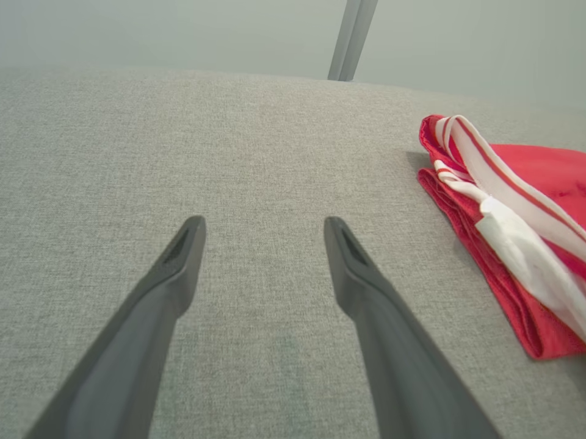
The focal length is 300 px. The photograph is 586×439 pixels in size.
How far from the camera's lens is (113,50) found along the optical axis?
0.530 meters

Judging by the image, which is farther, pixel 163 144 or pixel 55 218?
pixel 163 144

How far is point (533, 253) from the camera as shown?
178mm

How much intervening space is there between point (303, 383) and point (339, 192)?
124mm

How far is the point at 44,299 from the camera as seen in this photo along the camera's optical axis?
0.414ft

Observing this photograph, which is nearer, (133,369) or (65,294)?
(133,369)

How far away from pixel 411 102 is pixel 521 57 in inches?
26.74

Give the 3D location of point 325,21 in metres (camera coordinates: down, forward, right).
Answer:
(-0.401, 0.599, 0.067)

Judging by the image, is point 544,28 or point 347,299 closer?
point 347,299

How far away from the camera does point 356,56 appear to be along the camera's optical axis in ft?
2.219

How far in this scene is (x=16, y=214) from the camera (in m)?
0.151

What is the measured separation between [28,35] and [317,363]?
721 mm

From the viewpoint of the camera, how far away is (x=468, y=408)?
5.8 centimetres

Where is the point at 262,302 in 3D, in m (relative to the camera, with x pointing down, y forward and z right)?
(0.041, 0.149, -0.015)

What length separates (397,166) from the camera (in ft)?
0.811

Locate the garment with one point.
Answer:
(555,207)

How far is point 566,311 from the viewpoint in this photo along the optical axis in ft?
0.555

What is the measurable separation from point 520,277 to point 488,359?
5.3cm
